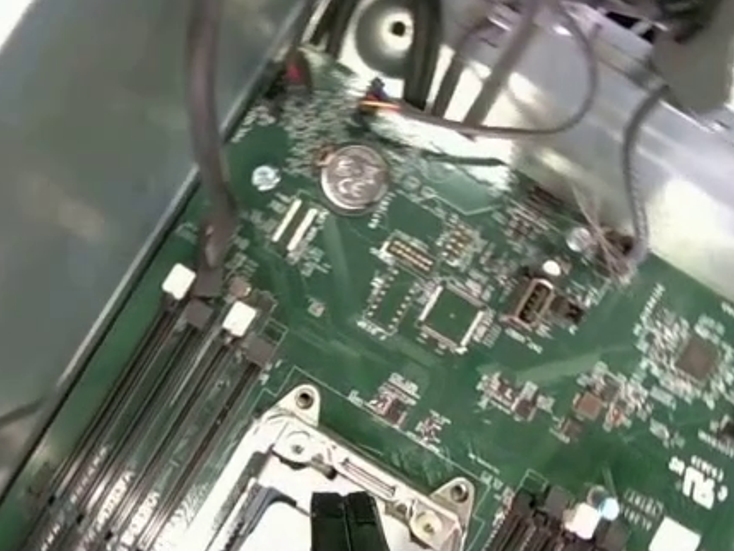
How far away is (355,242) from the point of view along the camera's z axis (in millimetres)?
213

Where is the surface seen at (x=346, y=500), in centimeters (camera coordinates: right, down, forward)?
(-0.5, 4.8, 14.7)

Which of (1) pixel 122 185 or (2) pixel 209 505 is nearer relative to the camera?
(1) pixel 122 185

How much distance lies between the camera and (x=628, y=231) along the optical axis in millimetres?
233

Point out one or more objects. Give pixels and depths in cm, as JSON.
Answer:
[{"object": "green motherboard", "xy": [461, 324], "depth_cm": 21.5}]

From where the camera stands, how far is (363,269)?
8.38 inches

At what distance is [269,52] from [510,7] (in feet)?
0.283

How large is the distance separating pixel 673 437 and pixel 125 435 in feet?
0.557

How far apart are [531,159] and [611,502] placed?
0.110m

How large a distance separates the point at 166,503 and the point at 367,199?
11.1 cm

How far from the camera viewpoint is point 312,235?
0.694 feet

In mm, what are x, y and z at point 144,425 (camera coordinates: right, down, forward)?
(-68, 46, 205)

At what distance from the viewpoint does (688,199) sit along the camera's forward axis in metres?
0.236

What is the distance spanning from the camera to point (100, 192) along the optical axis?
0.142 metres

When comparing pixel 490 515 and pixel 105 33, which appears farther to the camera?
pixel 490 515

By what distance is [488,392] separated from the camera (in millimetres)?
215

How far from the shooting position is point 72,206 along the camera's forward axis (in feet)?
0.435
